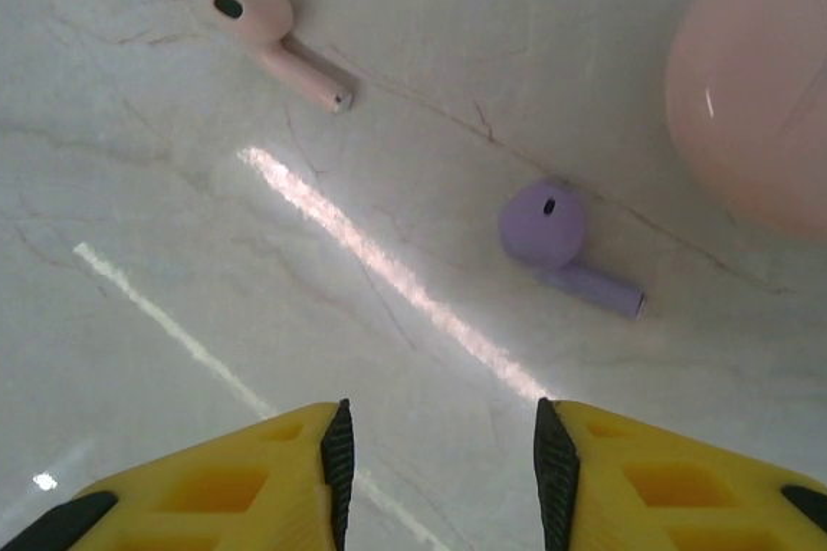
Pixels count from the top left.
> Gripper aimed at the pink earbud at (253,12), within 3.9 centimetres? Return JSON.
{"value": false}
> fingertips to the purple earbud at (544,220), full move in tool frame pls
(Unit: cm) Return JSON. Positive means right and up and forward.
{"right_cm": 1.9, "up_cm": 2.6, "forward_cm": 2.5}
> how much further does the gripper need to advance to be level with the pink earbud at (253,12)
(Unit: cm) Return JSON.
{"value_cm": 4.2}
